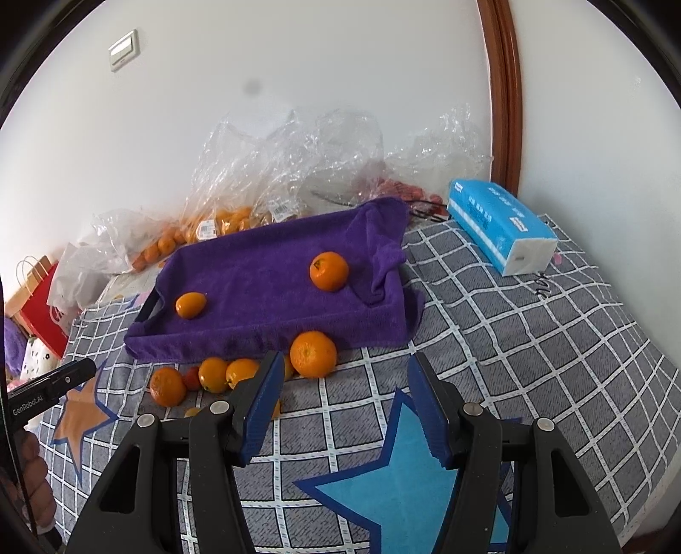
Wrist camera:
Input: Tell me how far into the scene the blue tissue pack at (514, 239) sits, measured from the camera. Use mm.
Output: It's 230 millimeters away.
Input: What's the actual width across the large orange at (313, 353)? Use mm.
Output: About 40 millimeters.
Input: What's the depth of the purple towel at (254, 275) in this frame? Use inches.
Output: 13.3 inches.
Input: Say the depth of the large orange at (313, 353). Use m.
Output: Roughly 0.206 meters.
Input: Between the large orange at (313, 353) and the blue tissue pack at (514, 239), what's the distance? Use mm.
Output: I'd say 228 millimeters.
